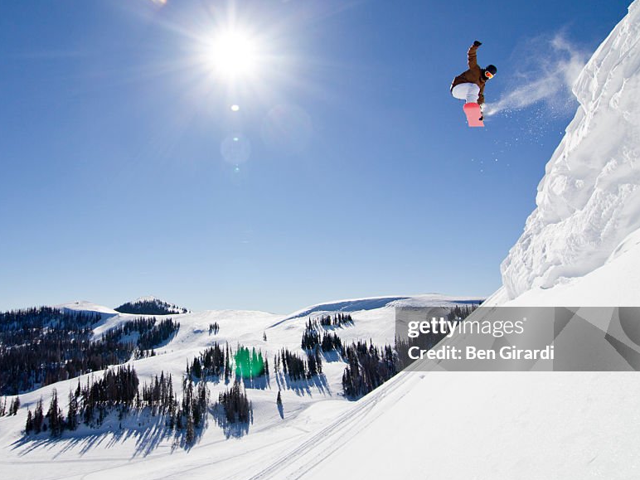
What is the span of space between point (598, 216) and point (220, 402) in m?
69.1

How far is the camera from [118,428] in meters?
56.4

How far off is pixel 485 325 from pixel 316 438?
800 cm

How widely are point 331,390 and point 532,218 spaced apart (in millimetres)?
71313

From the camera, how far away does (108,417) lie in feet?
197

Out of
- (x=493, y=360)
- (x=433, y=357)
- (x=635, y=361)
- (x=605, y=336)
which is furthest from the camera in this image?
(x=433, y=357)

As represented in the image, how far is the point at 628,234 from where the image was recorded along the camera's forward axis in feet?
29.9

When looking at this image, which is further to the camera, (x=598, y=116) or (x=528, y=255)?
(x=528, y=255)

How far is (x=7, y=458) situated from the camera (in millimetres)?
45866

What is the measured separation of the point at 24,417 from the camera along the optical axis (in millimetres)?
61960

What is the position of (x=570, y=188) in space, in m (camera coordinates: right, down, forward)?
(9.18, -1.88, 13.02)

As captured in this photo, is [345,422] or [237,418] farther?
[237,418]

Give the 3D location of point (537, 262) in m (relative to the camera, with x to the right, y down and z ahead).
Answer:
(8.67, 0.90, 14.15)

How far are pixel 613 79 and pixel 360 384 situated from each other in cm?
7552

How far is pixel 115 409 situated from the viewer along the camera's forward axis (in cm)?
6202

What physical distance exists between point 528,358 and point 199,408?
65.7m

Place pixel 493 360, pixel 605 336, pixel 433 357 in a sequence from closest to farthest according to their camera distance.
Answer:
pixel 605 336, pixel 493 360, pixel 433 357

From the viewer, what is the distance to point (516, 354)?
731cm

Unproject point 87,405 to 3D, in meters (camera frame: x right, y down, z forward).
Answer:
(-41.91, 29.80, 61.53)

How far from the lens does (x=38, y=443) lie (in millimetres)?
51694

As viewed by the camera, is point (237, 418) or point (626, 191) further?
point (237, 418)

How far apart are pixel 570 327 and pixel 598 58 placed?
11323mm

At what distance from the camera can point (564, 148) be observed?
46.6ft
